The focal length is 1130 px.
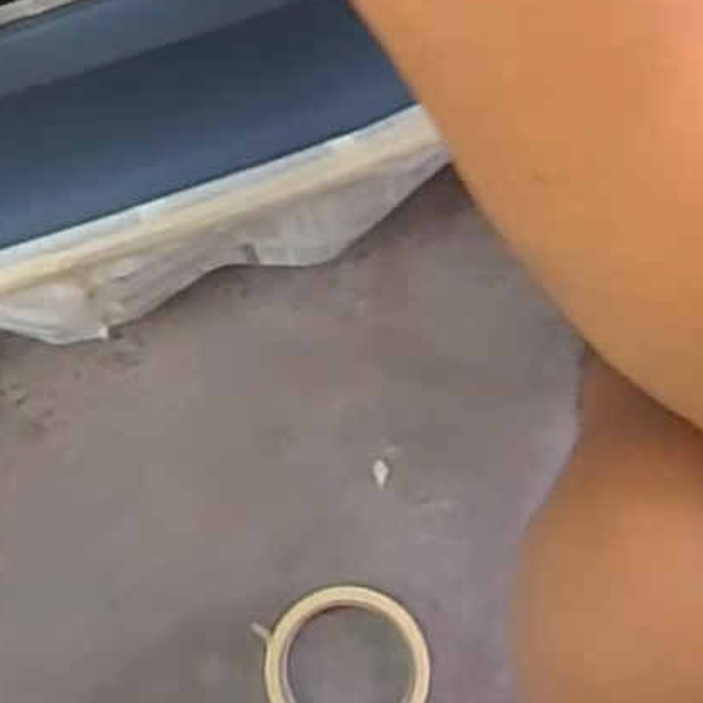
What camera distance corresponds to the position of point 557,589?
1.052 ft

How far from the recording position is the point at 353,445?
70.9 cm

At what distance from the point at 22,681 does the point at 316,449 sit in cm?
23.6

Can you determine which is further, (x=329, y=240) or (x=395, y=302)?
(x=395, y=302)

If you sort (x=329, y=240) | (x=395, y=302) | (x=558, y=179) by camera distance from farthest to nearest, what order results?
(x=395, y=302) → (x=329, y=240) → (x=558, y=179)

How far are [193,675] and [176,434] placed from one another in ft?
0.49

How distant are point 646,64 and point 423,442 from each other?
20.59 inches

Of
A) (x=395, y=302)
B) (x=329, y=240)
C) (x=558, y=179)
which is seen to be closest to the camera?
(x=558, y=179)

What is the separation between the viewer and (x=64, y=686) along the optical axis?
704mm

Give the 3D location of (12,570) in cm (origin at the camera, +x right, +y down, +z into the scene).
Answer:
(-21.6, 14.0, 71.3)

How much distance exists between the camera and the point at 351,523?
27.62 inches

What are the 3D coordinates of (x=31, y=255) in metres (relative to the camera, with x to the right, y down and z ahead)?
(-0.148, -0.044, 0.520)

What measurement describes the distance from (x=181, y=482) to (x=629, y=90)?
0.56 m

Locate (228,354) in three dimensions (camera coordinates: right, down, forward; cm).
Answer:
(-7.9, 0.2, 72.2)

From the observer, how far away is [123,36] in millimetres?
375

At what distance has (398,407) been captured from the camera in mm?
706

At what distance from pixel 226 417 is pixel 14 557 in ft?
0.53

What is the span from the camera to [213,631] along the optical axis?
0.70m

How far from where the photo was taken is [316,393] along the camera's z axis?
2.351ft

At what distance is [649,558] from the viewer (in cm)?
30.5

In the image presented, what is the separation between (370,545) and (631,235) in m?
0.51

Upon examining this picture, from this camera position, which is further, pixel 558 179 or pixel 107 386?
pixel 107 386
